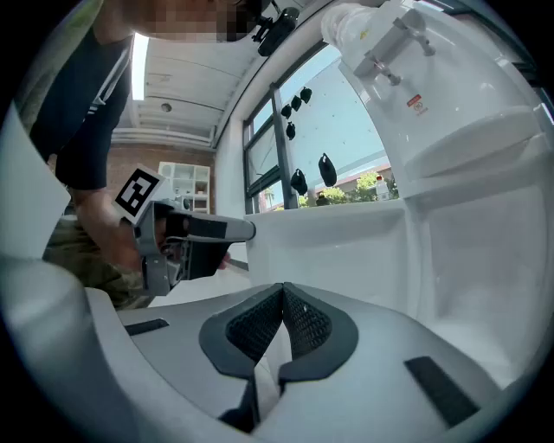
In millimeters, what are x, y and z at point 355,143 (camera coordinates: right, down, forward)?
(518, -568, 796)

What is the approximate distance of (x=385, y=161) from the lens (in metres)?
0.66

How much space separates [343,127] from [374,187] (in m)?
0.54

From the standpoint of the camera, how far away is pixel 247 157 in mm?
2019

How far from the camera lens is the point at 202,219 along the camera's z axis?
0.421ft

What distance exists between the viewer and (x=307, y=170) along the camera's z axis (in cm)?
114.6

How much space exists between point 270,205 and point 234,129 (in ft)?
5.57

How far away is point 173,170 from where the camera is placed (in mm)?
1961

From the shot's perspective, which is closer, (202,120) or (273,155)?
(273,155)

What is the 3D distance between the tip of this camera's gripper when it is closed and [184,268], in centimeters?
15.6

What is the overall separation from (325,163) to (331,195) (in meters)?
0.27

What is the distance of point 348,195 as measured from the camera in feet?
2.87

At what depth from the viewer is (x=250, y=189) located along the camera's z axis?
1.88 metres

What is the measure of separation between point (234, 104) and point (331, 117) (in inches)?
77.81

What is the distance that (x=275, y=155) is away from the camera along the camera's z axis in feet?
4.65

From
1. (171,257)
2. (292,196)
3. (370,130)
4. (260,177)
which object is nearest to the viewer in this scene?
(171,257)

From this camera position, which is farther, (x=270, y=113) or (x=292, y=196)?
(x=270, y=113)

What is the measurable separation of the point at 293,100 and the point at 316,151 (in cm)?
80.7

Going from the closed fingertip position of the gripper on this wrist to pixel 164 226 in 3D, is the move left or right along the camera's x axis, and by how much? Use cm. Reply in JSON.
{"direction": "left", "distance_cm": 12.8}

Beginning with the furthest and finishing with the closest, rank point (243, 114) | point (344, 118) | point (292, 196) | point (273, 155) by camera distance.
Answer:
point (243, 114), point (273, 155), point (292, 196), point (344, 118)

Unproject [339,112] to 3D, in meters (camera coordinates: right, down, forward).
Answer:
(0.462, -0.896, 0.846)

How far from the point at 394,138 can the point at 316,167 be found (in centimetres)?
94.9

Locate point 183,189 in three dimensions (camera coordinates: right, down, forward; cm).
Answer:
(-189.7, -62.4, 211.4)

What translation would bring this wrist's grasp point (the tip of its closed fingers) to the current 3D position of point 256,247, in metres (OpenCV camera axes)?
(-0.026, -0.022, 0.052)

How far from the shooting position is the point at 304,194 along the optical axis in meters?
1.18
